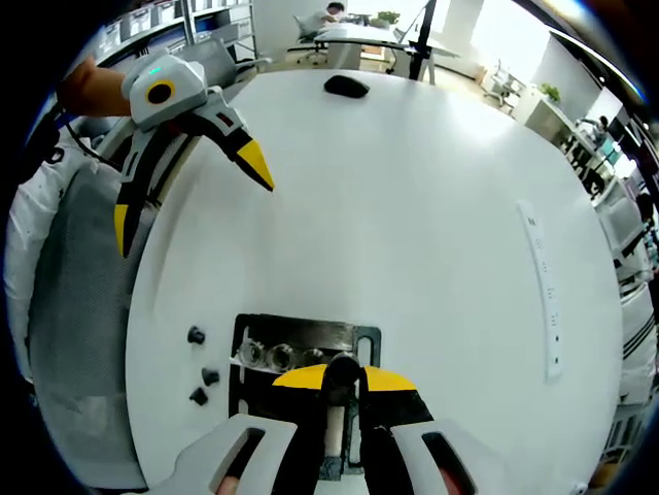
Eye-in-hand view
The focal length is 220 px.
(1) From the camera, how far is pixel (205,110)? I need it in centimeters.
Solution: 13.0cm
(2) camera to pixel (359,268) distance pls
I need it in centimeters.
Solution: 21.8cm
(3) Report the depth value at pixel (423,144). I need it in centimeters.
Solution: 30.3cm
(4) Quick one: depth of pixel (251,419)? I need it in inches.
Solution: 2.2in
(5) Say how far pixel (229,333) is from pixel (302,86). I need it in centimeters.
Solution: 50.8cm
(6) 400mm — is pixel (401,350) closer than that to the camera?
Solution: yep
